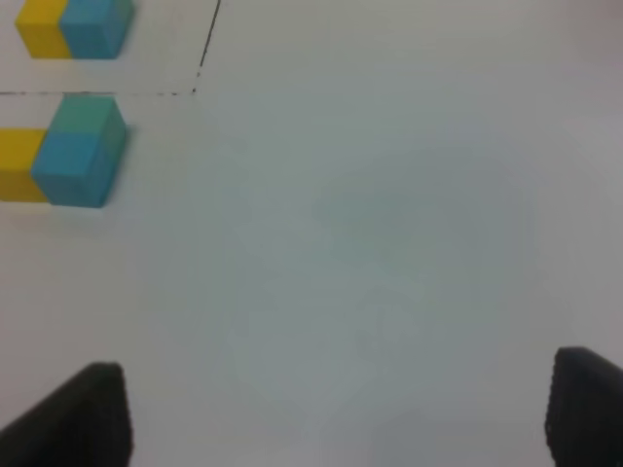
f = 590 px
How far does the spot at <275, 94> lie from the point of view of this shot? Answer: 50.6 cm.
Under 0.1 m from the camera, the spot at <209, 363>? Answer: No.
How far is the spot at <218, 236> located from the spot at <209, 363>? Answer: 9.6 cm.
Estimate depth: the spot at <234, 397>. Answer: 35.3 cm.
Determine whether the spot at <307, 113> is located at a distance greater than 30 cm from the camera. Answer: Yes.
